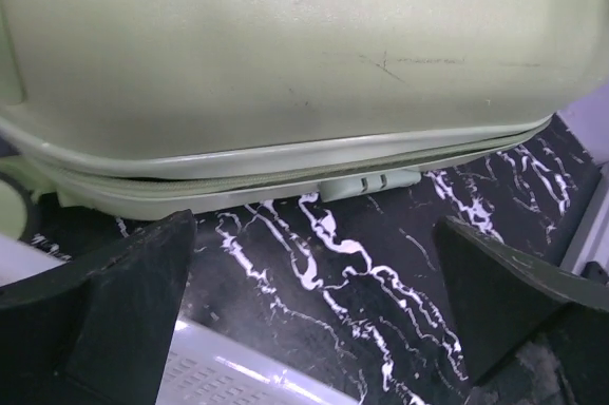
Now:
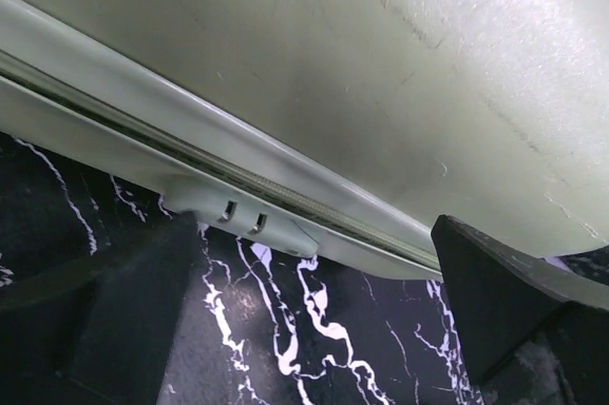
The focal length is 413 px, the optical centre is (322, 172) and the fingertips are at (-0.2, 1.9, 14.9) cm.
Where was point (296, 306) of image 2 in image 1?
[306, 233]
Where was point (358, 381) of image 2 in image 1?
[382, 283]
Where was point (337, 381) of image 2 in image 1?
[361, 286]
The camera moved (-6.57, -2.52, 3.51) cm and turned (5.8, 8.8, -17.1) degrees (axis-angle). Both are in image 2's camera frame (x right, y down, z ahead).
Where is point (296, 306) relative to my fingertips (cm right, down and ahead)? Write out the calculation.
Same point in image 1: (306, 233)
Lens distortion: small
Corrected for the turn = (306, 233) rotated by (-5.8, -8.8, 17.1) degrees = (217, 260)
Parallax in x = 217 - 296 = -79 px
Pixels from centre = 217 - 322 = -105 px
Depth = (focal length * move right - pixels from centre * move ahead) / parallax = (413 * (-6.57) - (-105) * 3.51) / (-79) = (-2713.41 - (-368.55)) / (-79) = -2344.86 / (-79) = 29.7 cm
Right of the camera = (x - centre x) * depth / focal length = (296 - 322) * 29.7 / 413 = -1.9 cm
Down from the camera = (y - centre y) * depth / focal length = (306 - 172) * 29.7 / 413 = 9.6 cm
From the fingertips = (right, down, depth) - fingertips = (-1.9, 9.6, 29.7) - (-0.2, 1.9, 14.9) = (-1.7, 7.7, 14.8) cm
Would closing now pinch that exact spot? no
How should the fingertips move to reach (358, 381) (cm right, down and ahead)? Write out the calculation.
Same point in image 1: (382, 283)
Lens distortion: small
Corrected for the turn = (382, 283) rotated by (-5.8, -8.8, 17.1) degrees = (277, 332)
Parallax in x = 277 - 358 = -81 px
Pixels from centre = 277 - 322 = -45 px
Depth = (focal length * move right - pixels from centre * move ahead) / parallax = (413 * (-6.57) - (-45) * 3.51) / (-81) = (-2713.41 - (-157.95)) / (-81) = -2555.46 / (-81) = 31.5 cm
Right of the camera ≈ 2.8 cm
Down from the camera ≈ 16.1 cm
From the fingertips = (right, down, depth) - fingertips = (2.8, 16.1, 31.5) - (-0.2, 1.9, 14.9) = (3.0, 14.2, 16.6) cm
Would closing now pinch that exact spot? no
